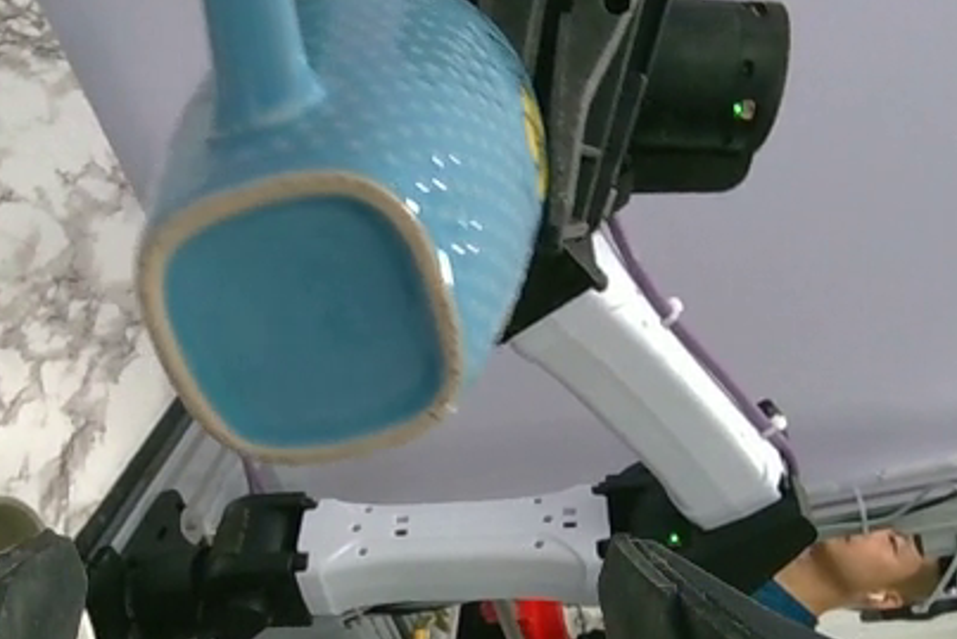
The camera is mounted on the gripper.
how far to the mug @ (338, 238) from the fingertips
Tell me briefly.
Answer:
Close to 0.050 meters.
